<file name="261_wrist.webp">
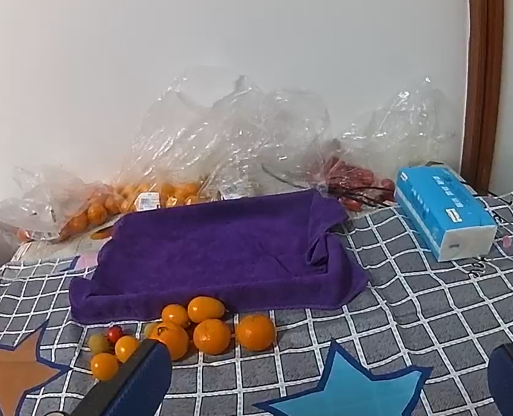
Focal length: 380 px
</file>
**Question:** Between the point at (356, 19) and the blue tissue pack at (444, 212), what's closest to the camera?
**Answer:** blue tissue pack at (444, 212)

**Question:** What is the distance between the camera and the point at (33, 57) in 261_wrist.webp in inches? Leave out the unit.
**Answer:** 24.5

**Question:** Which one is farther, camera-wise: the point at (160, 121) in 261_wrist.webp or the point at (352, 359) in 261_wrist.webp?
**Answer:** point at (160, 121) in 261_wrist.webp

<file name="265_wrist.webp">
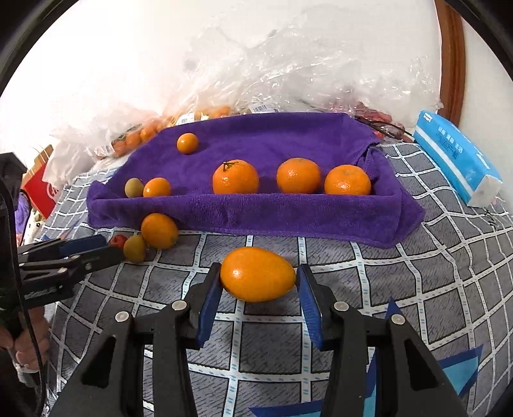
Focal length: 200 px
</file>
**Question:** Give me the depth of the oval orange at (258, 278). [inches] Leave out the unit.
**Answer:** 3.8

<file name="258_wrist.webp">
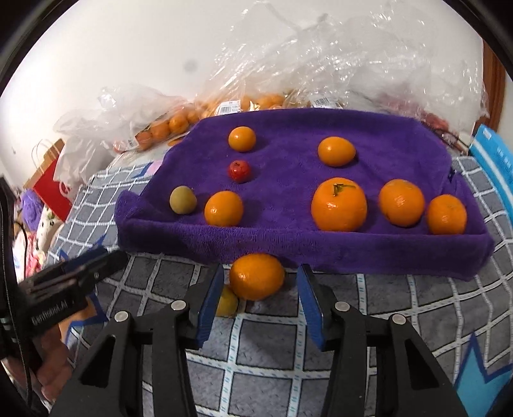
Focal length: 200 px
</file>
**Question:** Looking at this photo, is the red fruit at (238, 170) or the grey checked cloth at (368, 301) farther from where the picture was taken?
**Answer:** red fruit

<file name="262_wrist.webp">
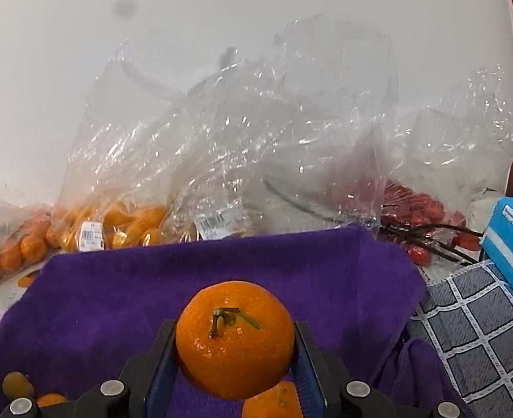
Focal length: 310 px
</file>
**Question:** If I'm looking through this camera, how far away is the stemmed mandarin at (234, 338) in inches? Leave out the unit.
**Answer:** 3.6

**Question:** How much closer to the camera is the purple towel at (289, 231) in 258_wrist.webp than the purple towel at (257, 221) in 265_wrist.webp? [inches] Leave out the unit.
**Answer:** 1.4

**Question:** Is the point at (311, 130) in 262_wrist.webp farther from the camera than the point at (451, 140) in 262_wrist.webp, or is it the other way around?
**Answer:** point at (451, 140) in 262_wrist.webp

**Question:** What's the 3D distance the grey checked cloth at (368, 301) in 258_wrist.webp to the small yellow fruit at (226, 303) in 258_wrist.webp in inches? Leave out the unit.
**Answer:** 3.8

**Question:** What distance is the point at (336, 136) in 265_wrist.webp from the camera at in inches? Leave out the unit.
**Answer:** 10.0

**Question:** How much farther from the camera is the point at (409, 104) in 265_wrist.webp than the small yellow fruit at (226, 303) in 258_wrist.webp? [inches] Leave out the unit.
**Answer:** 6.1

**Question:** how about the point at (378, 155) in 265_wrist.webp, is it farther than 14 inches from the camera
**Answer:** No.

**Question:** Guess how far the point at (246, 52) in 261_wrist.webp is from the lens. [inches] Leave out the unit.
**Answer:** 25.2

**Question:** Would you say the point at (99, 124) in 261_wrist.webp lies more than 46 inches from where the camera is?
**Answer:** No.

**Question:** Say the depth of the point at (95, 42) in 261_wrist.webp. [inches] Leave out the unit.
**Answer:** 24.4

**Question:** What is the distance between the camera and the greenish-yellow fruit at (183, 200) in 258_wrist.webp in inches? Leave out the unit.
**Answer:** 7.0

